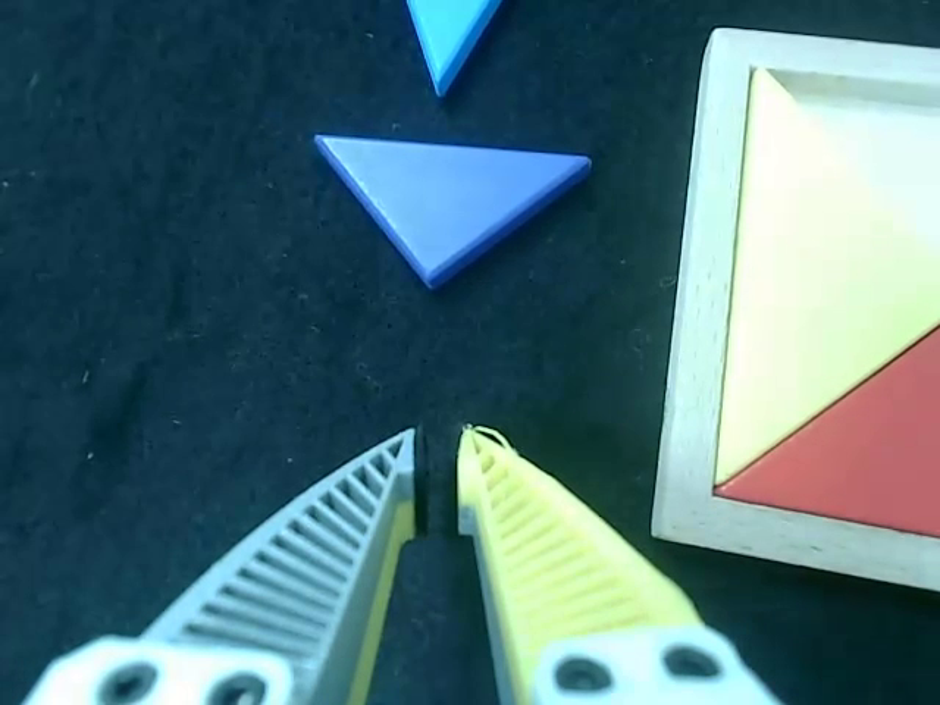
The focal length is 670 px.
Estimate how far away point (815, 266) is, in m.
0.146
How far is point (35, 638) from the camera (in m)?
0.146
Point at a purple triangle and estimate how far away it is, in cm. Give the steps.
Position in the image: (448, 199)
Opposite edges: (442, 283), (453, 146)
Size in the image = √((453 - 442)² + (283 - 146)²) = 137 px
Actual size ≈ 3.2 cm
Distance from the camera = focal length × actual size / size in the image = 670 × 3.2 / 137 = 15.6 cm
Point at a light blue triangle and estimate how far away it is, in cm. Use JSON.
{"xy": [448, 33], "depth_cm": 16.4}
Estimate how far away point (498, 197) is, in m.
0.151
